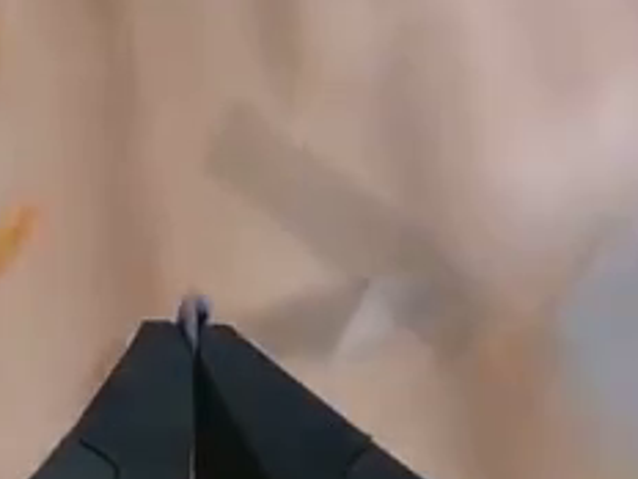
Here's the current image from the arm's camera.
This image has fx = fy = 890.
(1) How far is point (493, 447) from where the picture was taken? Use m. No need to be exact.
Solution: 0.36
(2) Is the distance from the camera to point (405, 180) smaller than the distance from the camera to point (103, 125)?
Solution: no
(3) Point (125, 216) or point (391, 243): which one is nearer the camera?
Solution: point (125, 216)
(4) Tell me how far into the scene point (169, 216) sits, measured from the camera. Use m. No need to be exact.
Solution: 0.34
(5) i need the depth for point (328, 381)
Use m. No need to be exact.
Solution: 0.34
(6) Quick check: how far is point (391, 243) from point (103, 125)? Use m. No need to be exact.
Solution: 0.13
